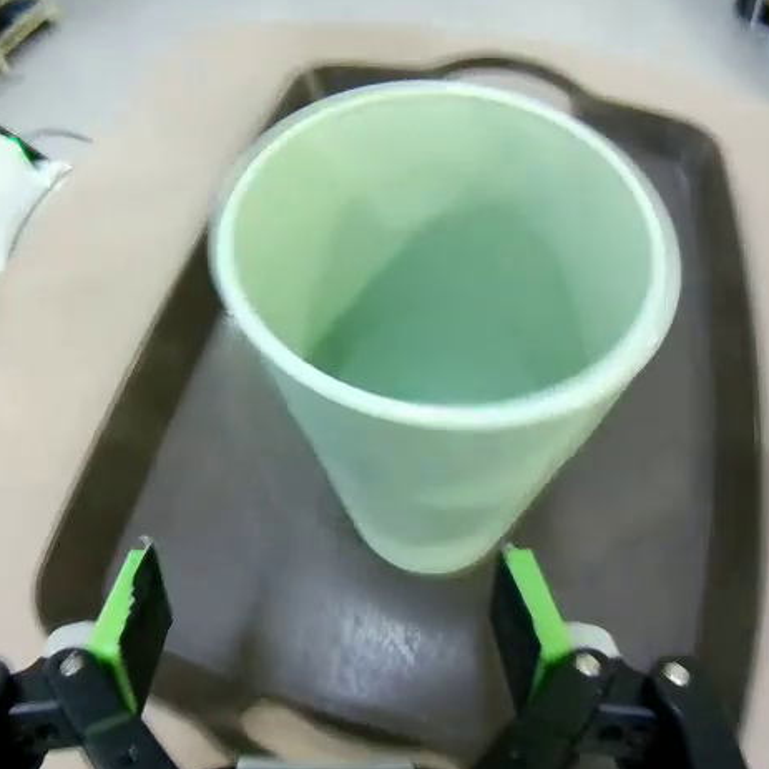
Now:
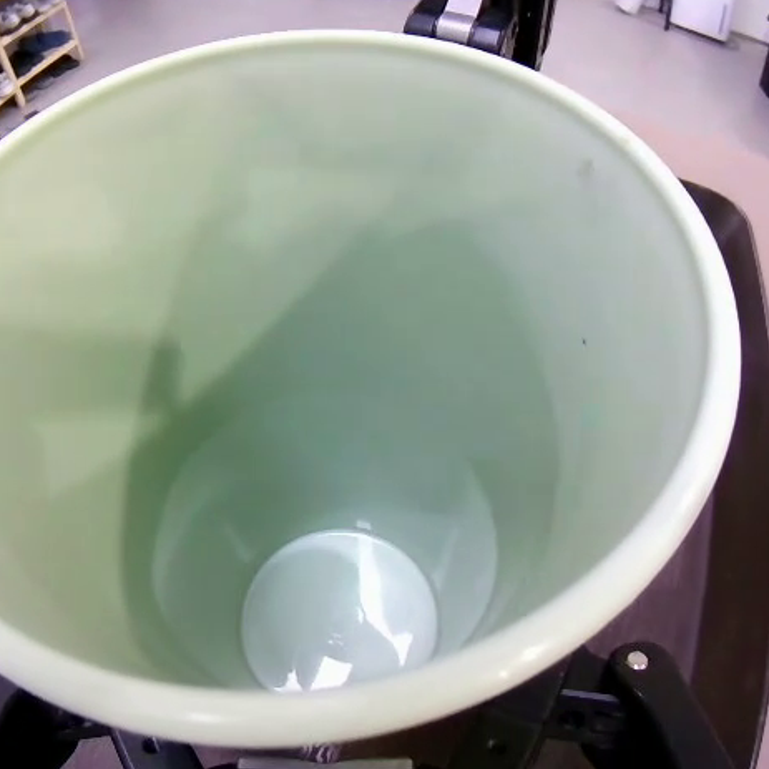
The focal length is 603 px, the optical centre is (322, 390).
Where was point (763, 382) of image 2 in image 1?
[737, 264]
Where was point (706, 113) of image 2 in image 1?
[685, 38]
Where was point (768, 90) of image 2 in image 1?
[743, 10]
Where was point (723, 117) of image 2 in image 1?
[701, 41]
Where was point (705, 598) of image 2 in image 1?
[708, 419]
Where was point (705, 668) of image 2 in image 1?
[715, 468]
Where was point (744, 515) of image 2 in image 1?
[731, 359]
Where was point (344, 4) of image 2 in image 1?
out of view
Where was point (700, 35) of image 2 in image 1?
out of view
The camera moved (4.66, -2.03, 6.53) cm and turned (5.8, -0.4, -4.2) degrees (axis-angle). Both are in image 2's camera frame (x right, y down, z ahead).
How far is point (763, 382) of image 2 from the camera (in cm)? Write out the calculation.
In image 1: (737, 264)
Lens distortion: too large to triangulate
Depth ≈ 19.7 cm
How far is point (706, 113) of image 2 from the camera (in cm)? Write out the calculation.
In image 1: (685, 38)
Lens distortion: too large to triangulate
Depth ≈ 185.3 cm
